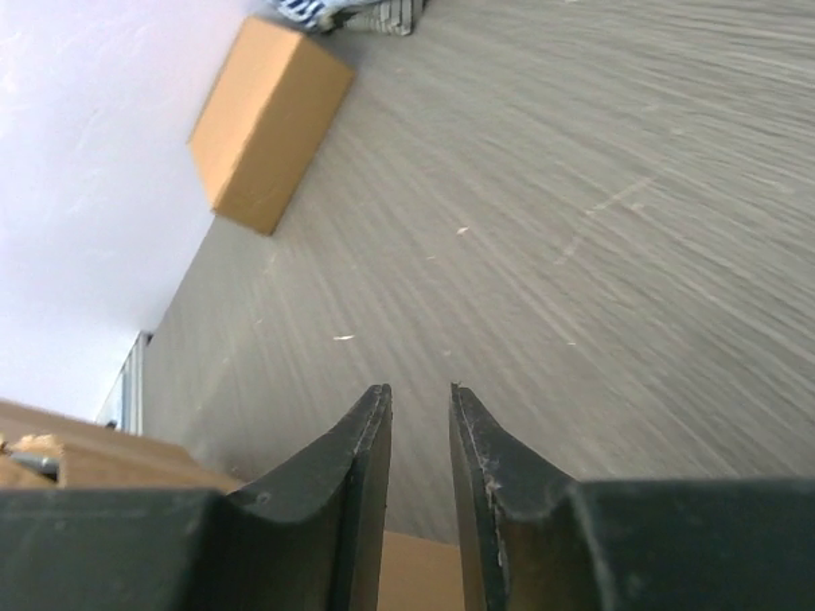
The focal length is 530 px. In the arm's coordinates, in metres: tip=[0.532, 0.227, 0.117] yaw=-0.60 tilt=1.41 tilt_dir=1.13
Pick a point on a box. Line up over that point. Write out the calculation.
Box: pixel (279, 90)
Spot straight below the gripper: (590, 454)
Offset right in the picture ~ -0.223 m
Offset up in the picture ~ 0.359 m
Picture right, in the arm's axes = (cos(yaw), sin(yaw)) = (cos(-0.60), sin(-0.60)) = (0.825, -0.565)
Picture up, in the arm's axes = (-sin(yaw), cos(yaw)) = (0.565, 0.825)
Move = offset right * picture right + offset up * picture up = -0.223 * (0.825, -0.565) + 0.359 * (0.565, 0.825) = (0.019, 0.422) m
Target = tip + move = (0.532, 0.227) + (0.019, 0.422) = (0.551, 0.649) m
Distance to move = sqrt(0.019**2 + 0.422**2) = 0.422 m
Already lined up (within 0.02 m)? 0.422 >= 0.02, so no
